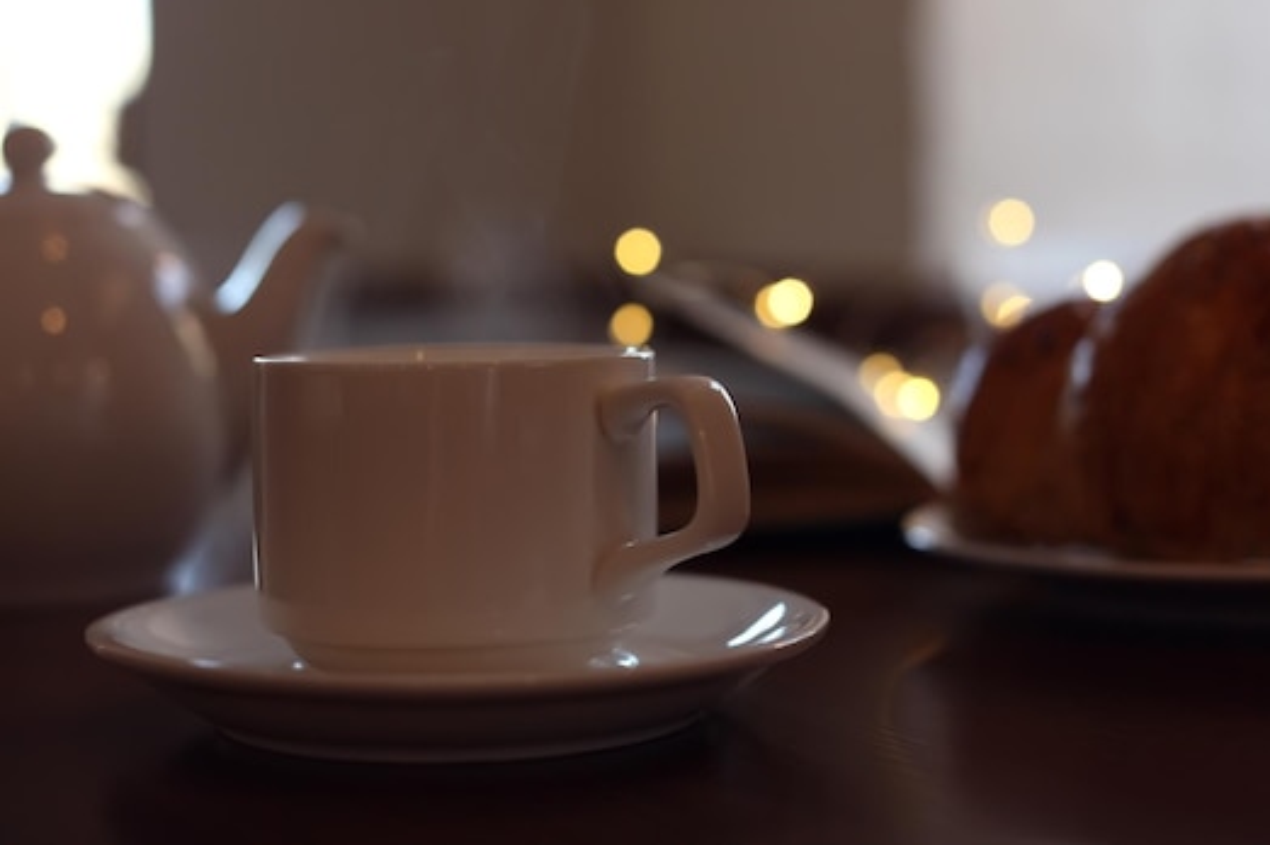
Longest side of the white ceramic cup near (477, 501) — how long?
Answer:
9.5 cm
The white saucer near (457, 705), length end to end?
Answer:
13.3 cm
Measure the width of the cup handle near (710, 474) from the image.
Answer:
3.0 cm
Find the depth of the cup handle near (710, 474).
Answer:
54.5 cm
